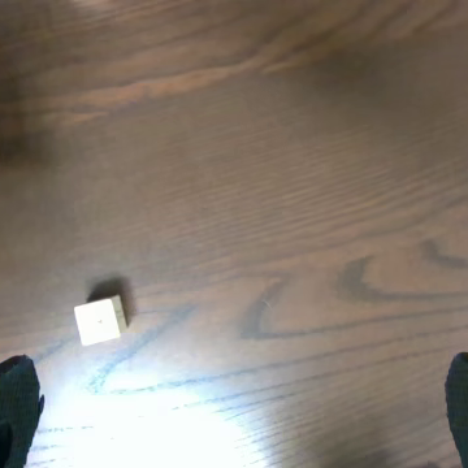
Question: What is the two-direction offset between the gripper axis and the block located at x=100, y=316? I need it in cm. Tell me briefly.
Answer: Move 10.7 centimetres left and 12.5 centimetres down.

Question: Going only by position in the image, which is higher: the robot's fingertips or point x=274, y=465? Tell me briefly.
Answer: In the image, the robot's fingertips appear higher than point x=274, y=465.

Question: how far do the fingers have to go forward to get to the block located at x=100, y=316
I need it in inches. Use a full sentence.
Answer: The approach-axis offset between the TCP and the block located at x=100, y=316 is 7.8 inches.

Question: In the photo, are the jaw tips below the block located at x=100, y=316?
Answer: Yes.

